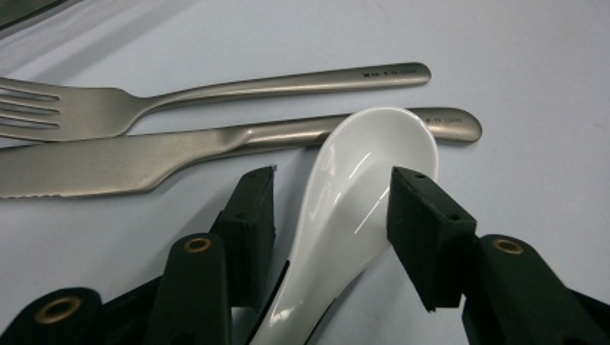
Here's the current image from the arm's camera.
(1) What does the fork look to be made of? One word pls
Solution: Metal
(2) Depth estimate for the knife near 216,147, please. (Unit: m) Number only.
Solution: 0.115
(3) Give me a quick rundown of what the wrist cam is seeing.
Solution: A fork and a knife lie side by side on a pale, plain surface, with a glossy white spoon in front of them overlapping the knife handle. Two black gripper fingers reach in from the bottom, one on each side of the spoon.
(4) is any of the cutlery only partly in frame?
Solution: Yes, some is cut off.
